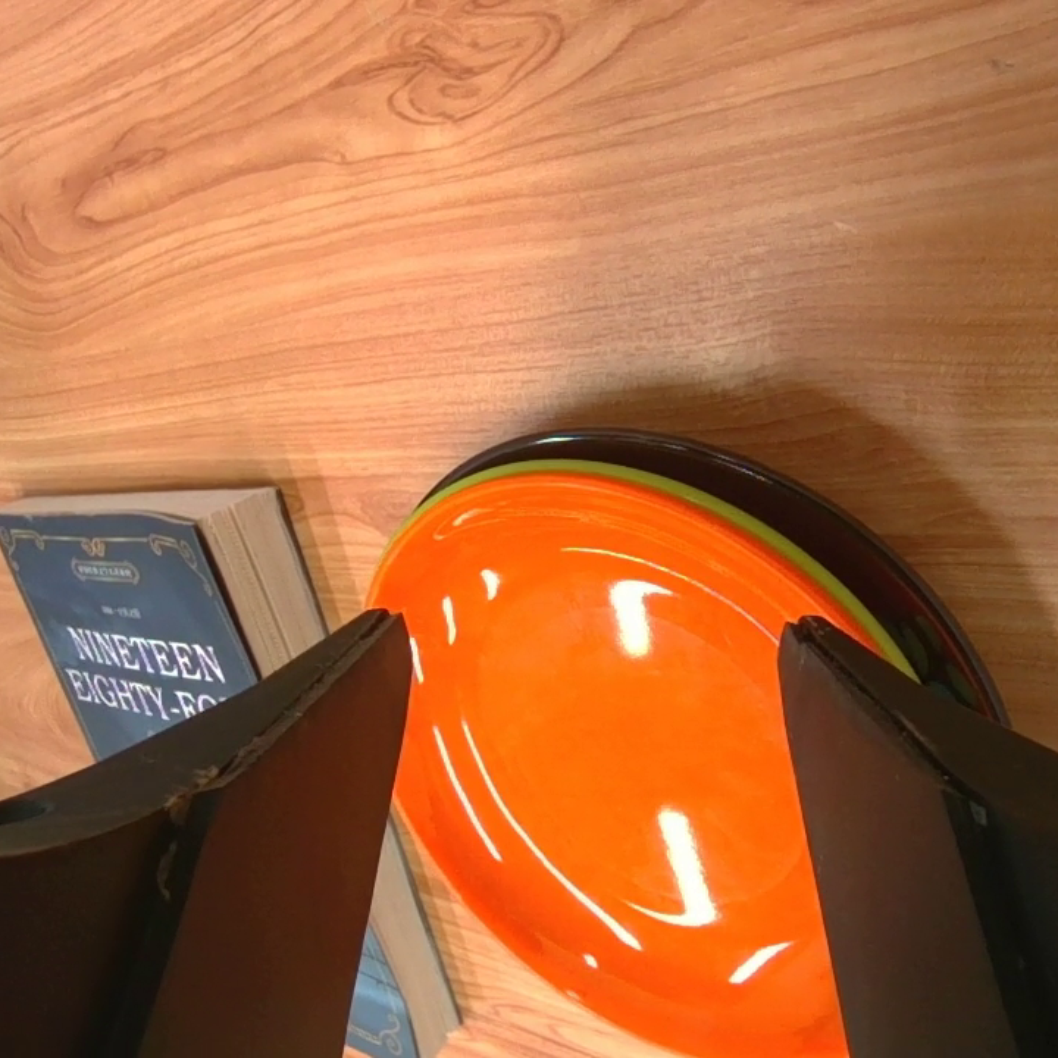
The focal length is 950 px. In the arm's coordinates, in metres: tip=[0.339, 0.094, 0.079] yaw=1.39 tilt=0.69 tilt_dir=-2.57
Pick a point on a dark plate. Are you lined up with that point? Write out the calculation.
Dark plate: pixel (900, 573)
Going straight down, the gripper lands at: (677, 556)
Gap right in the picture ~ 0.038 m
Gap up in the picture ~ 0.000 m
Picture right, in the arm's axes = (cos(yaw), sin(yaw)) = (cos(1.39), sin(1.39)) = (0.180, 0.984)
Picture up, in the arm's axes = (-sin(yaw), cos(yaw)) = (-0.984, 0.180)
Move = gap right * picture right + gap up * picture up = 0.038 * (0.180, 0.984) + 0.000 * (-0.984, 0.180) = (0.007, 0.037) m
New position = tip + move = (0.339, 0.094) + (0.007, 0.037) = (0.346, 0.131) m
Length of the move = sqrt(0.007**2 + 0.037**2) = 0.038 m
Lined up (within 0.02 m)? 0.038 >= 0.02, so no
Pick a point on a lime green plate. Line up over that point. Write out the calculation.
Lime green plate: pixel (764, 532)
Going straight down, the gripper lands at: (677, 556)
Gap right in the picture ~ 0.016 m
Gap up in the picture ~ 0.007 m
Picture right, in the arm's axes = (cos(yaw), sin(yaw)) = (cos(1.39), sin(1.39)) = (0.180, 0.984)
Picture up, in the arm's axes = (-sin(yaw), cos(yaw)) = (-0.984, 0.180)
Move = gap right * picture right + gap up * picture up = 0.016 * (0.180, 0.984) + 0.007 * (-0.984, 0.180) = (-0.004, 0.017) m
New position = tip + move = (0.339, 0.094) + (-0.004, 0.017) = (0.335, 0.111) m
Length of the move = sqrt((-0.004)**2 + 0.017**2) = 0.017 m
Lined up to begin with (within 0.02 m)? 0.017 < 0.02, so yes
